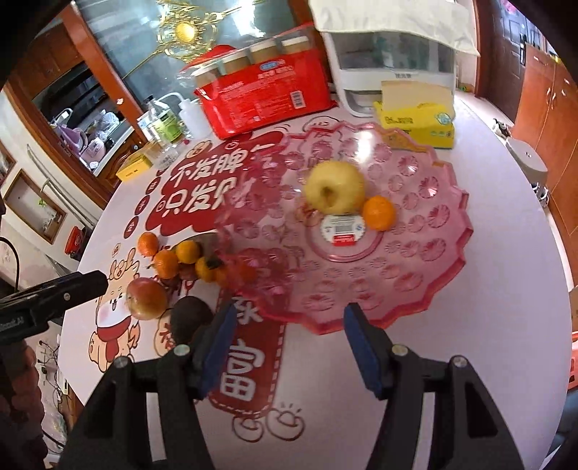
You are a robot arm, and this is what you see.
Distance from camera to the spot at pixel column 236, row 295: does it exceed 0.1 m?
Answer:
Yes
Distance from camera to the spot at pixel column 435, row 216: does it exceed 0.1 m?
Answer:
Yes
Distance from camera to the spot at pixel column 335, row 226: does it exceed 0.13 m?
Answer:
Yes
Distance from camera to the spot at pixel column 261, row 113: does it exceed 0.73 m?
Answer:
No
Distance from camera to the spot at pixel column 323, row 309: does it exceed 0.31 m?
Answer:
No
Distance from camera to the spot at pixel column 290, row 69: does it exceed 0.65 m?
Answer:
No
